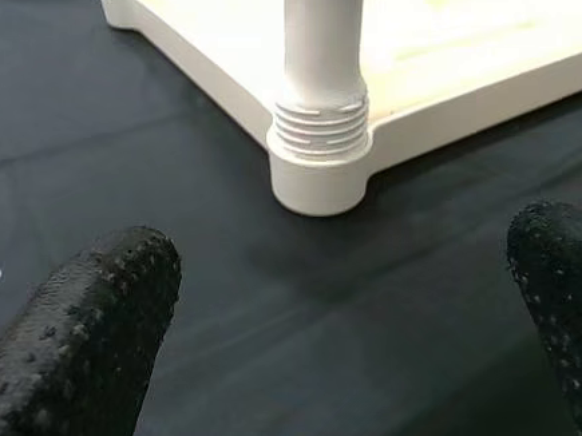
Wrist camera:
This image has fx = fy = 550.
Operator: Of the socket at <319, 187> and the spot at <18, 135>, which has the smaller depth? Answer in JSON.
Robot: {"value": "socket at <319, 187>"}
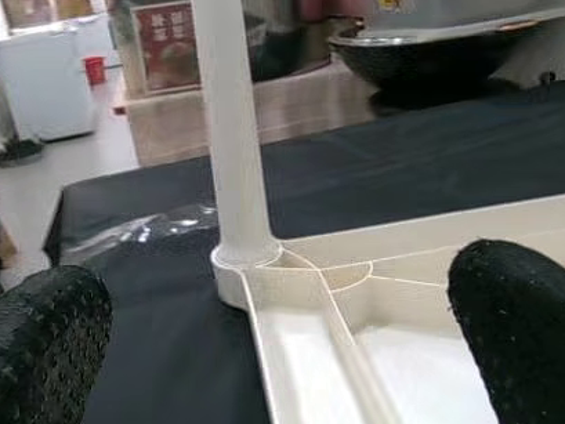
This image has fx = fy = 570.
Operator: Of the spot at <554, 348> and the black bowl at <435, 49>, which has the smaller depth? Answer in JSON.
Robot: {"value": "spot at <554, 348>"}
